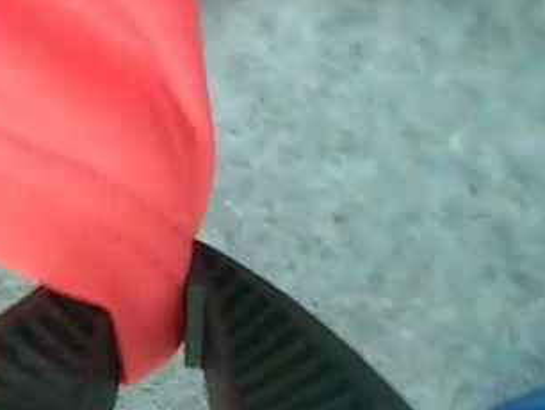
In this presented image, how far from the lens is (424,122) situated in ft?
0.72

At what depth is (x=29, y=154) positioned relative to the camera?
12.4 centimetres

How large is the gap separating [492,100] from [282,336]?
0.13 metres

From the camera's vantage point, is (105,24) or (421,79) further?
(421,79)

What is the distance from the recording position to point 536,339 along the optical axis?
259mm

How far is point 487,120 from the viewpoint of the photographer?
0.719 feet

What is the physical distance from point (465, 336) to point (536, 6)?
4.10 inches

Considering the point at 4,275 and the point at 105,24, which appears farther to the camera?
the point at 4,275

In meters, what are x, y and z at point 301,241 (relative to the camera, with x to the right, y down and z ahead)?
(0.008, 0.010, 0.237)

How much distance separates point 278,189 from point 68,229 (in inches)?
4.33

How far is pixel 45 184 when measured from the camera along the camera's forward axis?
0.407 ft

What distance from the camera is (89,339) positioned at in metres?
0.11

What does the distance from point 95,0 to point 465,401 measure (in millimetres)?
196

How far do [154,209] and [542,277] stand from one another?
155 mm

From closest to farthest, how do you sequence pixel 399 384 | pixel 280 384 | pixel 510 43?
pixel 280 384, pixel 510 43, pixel 399 384

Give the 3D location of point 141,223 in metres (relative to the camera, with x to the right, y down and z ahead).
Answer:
(-0.021, 0.003, 0.126)

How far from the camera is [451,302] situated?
0.822 feet

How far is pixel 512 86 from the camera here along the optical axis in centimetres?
21.4

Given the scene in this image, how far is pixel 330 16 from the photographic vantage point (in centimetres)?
20.1

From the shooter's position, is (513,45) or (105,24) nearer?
(105,24)

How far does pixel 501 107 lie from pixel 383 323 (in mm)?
76

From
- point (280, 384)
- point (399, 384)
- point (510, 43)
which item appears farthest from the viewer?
point (399, 384)

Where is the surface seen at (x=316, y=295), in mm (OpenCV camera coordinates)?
(13, 27, 247)
